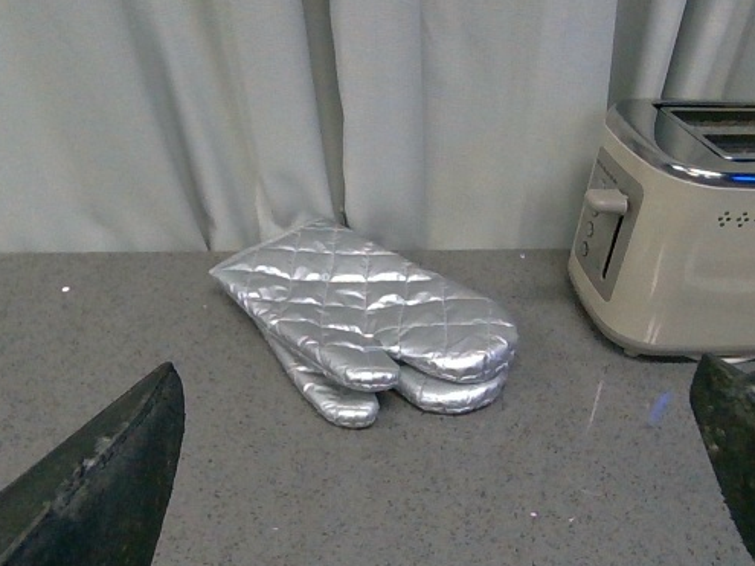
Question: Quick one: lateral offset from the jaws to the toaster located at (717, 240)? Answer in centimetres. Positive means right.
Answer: +25.0

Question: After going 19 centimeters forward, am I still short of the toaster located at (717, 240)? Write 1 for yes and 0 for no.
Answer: 1

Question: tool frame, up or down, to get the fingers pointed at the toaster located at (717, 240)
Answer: down

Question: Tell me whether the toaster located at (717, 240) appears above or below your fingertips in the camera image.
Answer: above

